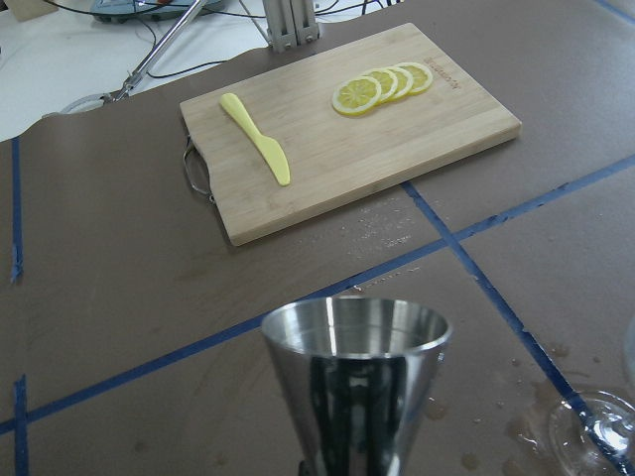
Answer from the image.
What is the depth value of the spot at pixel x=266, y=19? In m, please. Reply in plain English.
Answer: In camera coordinates, the spot at pixel x=266, y=19 has a depth of 0.615 m.
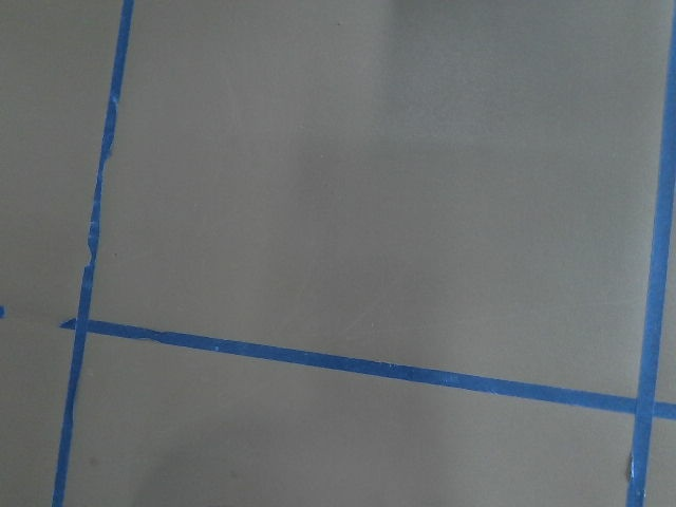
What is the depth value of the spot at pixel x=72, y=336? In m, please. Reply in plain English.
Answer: In camera coordinates, the spot at pixel x=72, y=336 has a depth of 0.383 m.
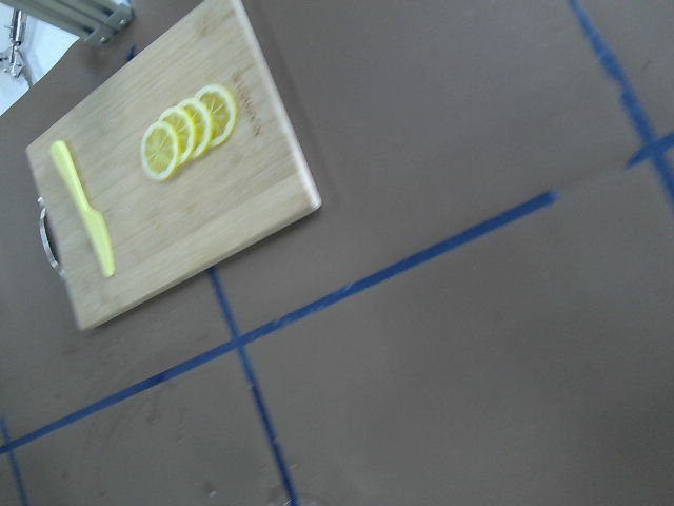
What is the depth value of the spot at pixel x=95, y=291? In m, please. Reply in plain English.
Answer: In camera coordinates, the spot at pixel x=95, y=291 has a depth of 0.556 m.
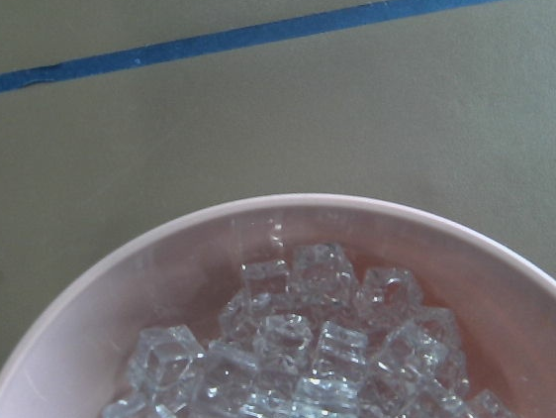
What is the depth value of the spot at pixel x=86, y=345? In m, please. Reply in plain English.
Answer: In camera coordinates, the spot at pixel x=86, y=345 has a depth of 0.157 m.
